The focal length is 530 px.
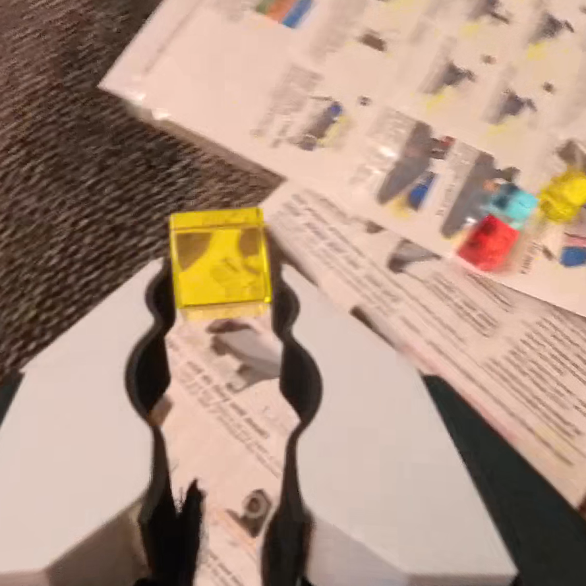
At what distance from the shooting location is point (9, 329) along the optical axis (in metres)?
0.327

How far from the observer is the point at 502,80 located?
1.486ft

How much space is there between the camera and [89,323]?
0.102 m

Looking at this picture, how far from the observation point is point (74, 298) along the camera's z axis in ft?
1.120

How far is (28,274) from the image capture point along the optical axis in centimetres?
34.2

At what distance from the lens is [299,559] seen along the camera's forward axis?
0.242 ft

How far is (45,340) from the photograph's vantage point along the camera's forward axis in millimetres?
328

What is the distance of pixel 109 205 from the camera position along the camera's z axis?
367mm
